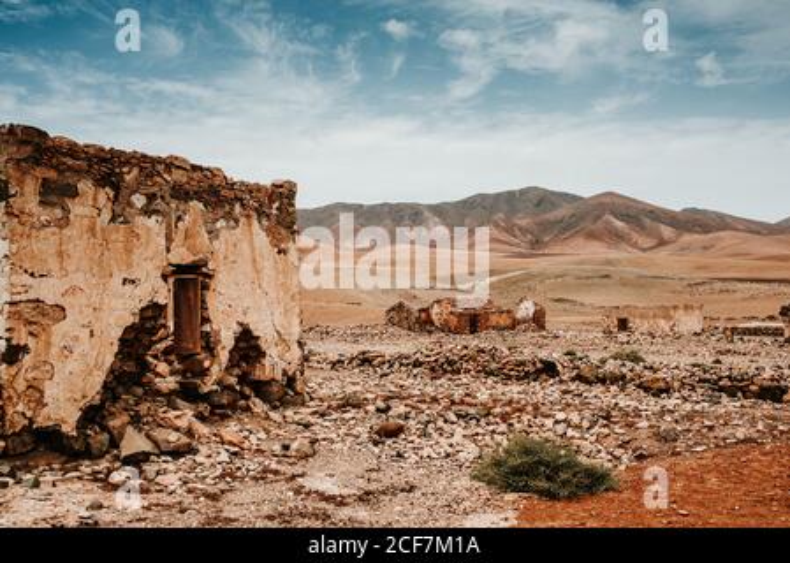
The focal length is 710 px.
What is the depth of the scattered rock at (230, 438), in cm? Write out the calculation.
Edge pixels: (215, 432), (248, 445)
Physical size: about 39.0 cm
Size in pixels = sqrt((248 - 215)^2 + (445 - 432)^2) = 35 px
Depth = focal length * physical size / size in pixels = 710 * 39.0 / 35 = 791.1 cm
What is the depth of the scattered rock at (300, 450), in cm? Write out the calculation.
Edge pixels: (289, 449), (315, 449)
Physical size: about 28.3 cm
Size in pixels = 315 - 289 = 26 px
Depth = focal length * physical size / size in pixels = 710 * 28.3 / 26 = 772.8 cm
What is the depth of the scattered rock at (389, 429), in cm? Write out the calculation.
Edge pixels: (374, 429), (405, 430)
Physical size: about 36.9 cm
Size in pixels = sqrt((405 - 374)^2 + (430 - 429)^2) = 31 px
Depth = focal length * physical size / size in pixels = 710 * 36.9 / 31 = 845.1 cm
